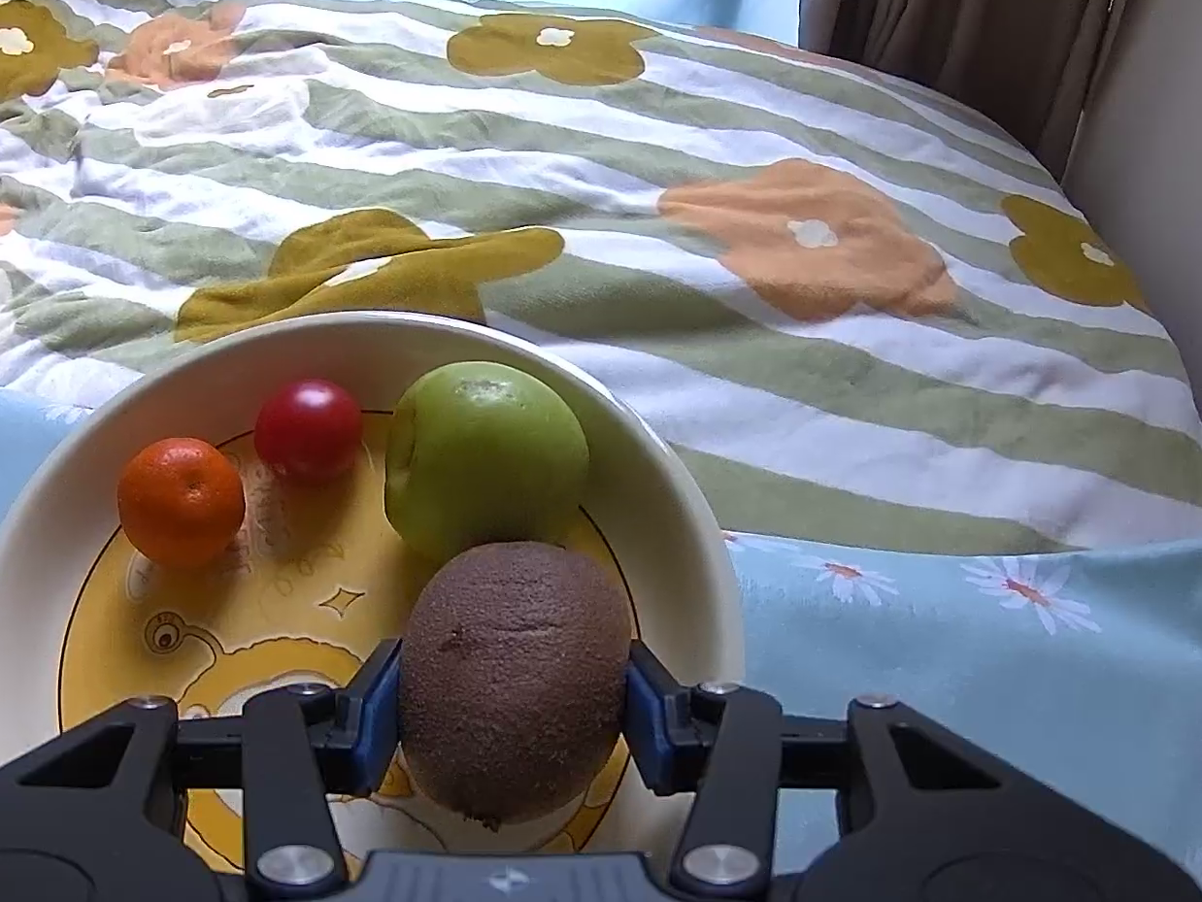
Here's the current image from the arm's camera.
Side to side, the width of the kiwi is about 1.5 inches.
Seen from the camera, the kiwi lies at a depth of 4.6 inches.
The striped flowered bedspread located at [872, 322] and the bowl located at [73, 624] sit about 22.9 inches from each other.
